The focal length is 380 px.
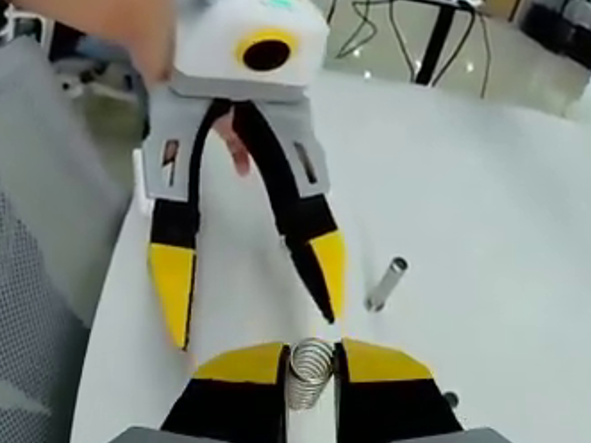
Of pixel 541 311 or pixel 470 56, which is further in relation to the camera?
pixel 470 56

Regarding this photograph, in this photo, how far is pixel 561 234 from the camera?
370 mm

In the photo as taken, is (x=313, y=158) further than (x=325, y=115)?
No

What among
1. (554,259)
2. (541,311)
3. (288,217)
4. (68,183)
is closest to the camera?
(288,217)

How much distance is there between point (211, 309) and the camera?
265 mm

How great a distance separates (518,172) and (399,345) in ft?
1.045

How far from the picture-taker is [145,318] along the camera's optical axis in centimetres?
25.0

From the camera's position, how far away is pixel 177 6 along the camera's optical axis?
15.8cm

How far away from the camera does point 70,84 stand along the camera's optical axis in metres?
1.396

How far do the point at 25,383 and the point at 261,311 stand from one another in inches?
7.11

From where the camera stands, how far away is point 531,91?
8.352 ft

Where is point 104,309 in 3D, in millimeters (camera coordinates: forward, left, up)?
(247, 139, -68)

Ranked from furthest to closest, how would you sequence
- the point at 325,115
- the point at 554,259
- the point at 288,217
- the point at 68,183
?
1. the point at 325,115
2. the point at 554,259
3. the point at 68,183
4. the point at 288,217

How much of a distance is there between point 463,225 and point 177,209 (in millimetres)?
292

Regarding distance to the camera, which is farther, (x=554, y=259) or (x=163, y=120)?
(x=554, y=259)

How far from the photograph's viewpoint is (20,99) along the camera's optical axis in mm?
196

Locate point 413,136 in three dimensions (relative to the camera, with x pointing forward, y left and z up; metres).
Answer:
(0.446, -0.147, 0.104)

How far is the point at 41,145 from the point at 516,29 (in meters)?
5.192

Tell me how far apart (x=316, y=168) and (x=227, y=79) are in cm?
7.0

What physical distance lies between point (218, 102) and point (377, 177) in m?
0.232

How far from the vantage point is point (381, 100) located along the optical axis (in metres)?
0.492

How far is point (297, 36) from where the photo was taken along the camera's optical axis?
15.2cm

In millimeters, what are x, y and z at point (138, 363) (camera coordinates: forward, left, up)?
(228, 105, -99)
